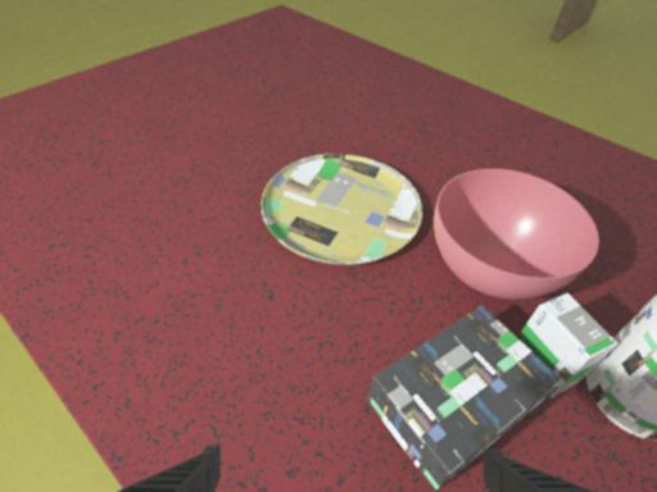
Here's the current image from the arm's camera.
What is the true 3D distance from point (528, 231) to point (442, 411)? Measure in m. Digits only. 0.234
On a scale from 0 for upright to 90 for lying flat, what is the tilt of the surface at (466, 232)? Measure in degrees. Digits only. 45
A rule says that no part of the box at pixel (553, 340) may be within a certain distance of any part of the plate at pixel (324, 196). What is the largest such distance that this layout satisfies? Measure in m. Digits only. 0.134
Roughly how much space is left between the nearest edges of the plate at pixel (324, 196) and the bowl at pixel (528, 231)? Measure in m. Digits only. 0.027
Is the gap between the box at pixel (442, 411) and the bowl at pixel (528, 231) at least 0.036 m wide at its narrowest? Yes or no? No
